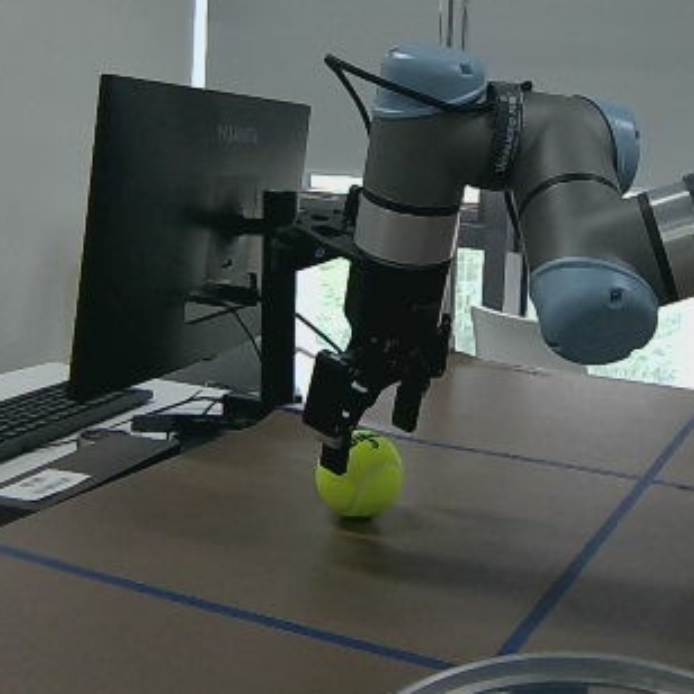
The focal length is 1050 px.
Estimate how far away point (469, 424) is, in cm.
110.1
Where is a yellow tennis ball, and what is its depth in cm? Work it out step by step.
Pixel: (359, 494)
Edges: (330, 509), (394, 448)
Span in pixels = sqrt((394 - 330)**2 + (509 - 448)**2) = 88 px
Physical span ~ 6.6 cm
Depth = focal length * physical span / span in pixels = 1050 * 6.6 / 88 = 78.8 cm
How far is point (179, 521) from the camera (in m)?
0.796
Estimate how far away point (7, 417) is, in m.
1.309
